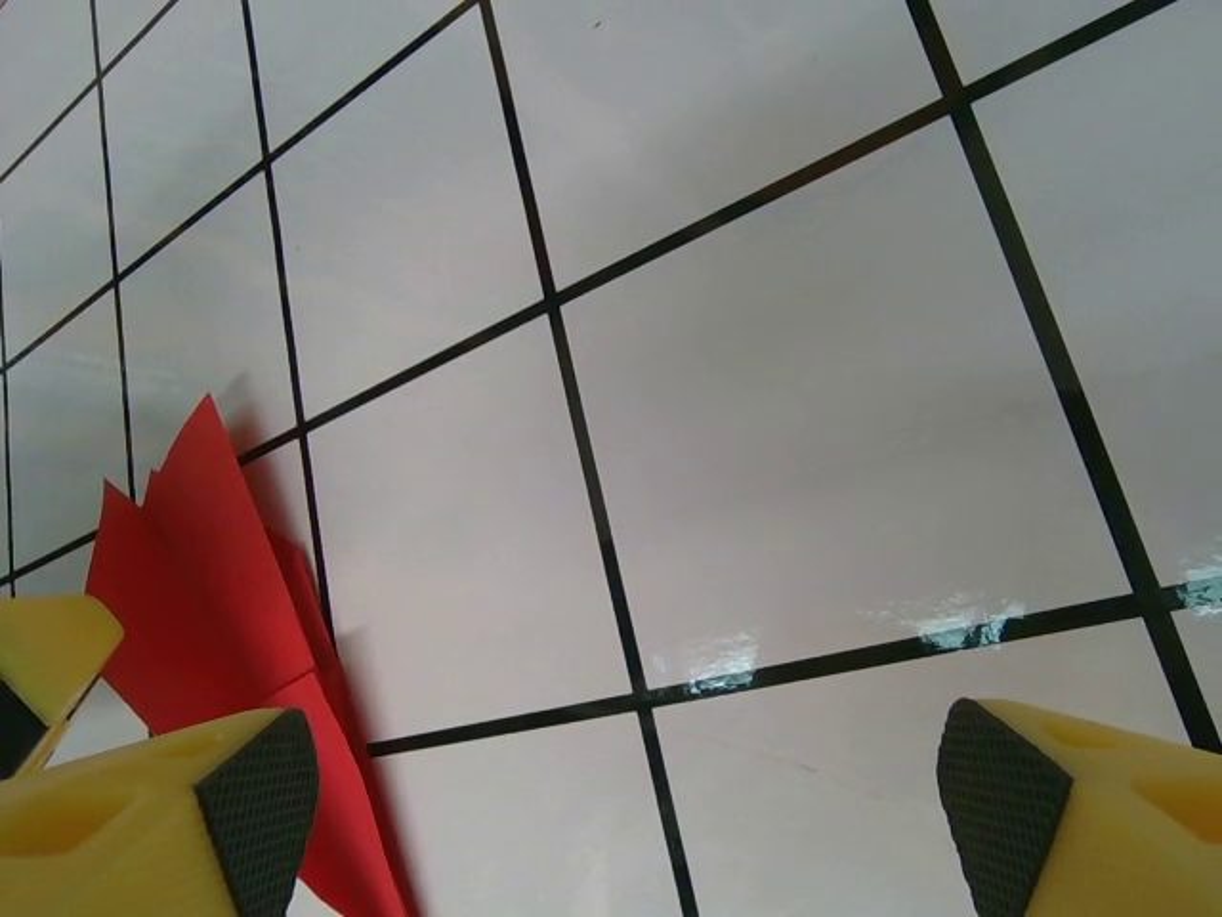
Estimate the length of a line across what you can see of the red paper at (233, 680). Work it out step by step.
Real span ≈ 6.2 cm
Opposite edges: (137, 713), (333, 648)
Span in pixels = √((333 - 137)² + (713 - 648)²) = 206 px
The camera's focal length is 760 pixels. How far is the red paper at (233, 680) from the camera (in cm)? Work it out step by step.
Depth = focal length × real span / span in pixels = 760 × 6.2 / 206 = 22.9 cm
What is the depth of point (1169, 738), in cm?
12.2
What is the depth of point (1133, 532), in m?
0.13
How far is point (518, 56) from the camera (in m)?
0.21
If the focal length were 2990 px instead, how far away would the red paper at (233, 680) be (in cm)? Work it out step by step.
Depth = focal length × real span / span in pixels = 2990 × 6.2 / 206 = 90.0 cm
